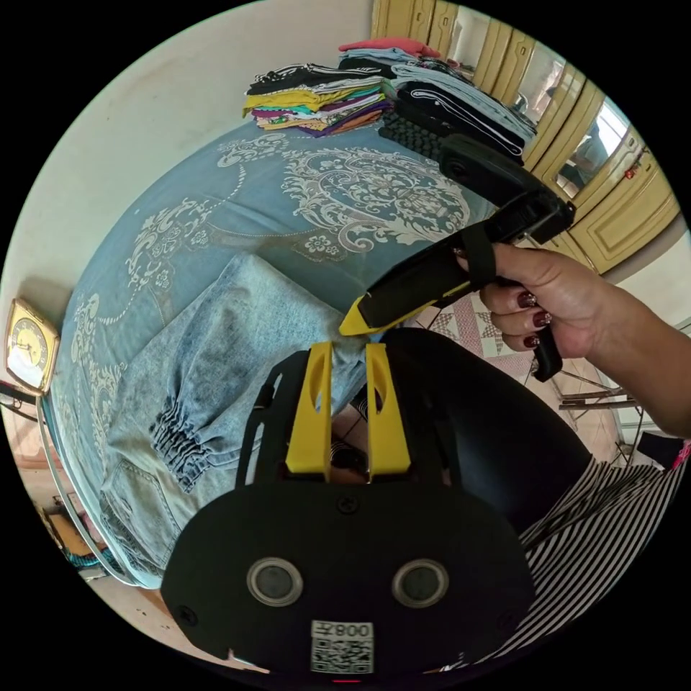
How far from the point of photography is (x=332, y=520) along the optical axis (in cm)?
4.3

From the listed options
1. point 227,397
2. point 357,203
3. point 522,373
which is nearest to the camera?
point 227,397

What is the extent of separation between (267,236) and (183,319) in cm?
27.0

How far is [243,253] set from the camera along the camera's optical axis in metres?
0.401

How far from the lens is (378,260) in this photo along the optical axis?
1.284ft

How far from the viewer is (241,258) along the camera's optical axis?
36.0 centimetres

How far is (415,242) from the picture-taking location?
40.6cm

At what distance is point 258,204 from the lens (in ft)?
1.433

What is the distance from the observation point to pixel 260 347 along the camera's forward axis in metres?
0.323

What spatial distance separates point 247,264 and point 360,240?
0.245m

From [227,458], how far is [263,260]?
0.380 m

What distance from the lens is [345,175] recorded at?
46.6 centimetres

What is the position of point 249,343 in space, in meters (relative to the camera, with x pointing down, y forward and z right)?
(-0.015, 0.324, -0.175)

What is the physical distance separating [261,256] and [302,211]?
0.164 m

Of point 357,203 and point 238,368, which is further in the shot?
point 357,203

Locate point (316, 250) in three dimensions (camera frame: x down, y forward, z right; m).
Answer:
(-0.218, 0.399, -0.073)

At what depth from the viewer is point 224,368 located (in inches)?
12.29

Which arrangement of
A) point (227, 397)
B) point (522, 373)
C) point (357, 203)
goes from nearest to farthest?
1. point (227, 397)
2. point (357, 203)
3. point (522, 373)

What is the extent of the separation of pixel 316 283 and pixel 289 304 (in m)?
0.081

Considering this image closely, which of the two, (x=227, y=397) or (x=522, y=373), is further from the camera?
(x=522, y=373)

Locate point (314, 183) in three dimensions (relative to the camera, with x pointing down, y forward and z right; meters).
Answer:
(-0.480, 0.452, -0.101)

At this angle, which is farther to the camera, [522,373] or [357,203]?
[522,373]

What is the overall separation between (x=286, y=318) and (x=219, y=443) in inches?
9.76
